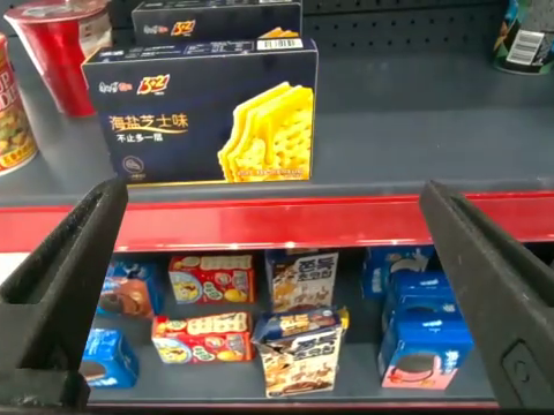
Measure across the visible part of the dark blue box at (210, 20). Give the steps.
Physical size: about 13.0 cm
Endpoints: (134, 24), (301, 17)
Apparent size = sqrt((301 - 134)^2 + (24 - 17)^2) = 167 px
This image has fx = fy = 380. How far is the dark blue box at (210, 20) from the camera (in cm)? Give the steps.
Distance from the camera = focal length * physical size / apparent size = 380 * 13.0 / 167 = 29.6 cm
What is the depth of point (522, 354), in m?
0.078
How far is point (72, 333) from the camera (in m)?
0.087
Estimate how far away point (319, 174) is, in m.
0.276
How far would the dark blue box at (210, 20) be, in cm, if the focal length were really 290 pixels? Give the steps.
Distance from the camera = focal length * physical size / apparent size = 290 * 13.0 / 167 = 22.6 cm
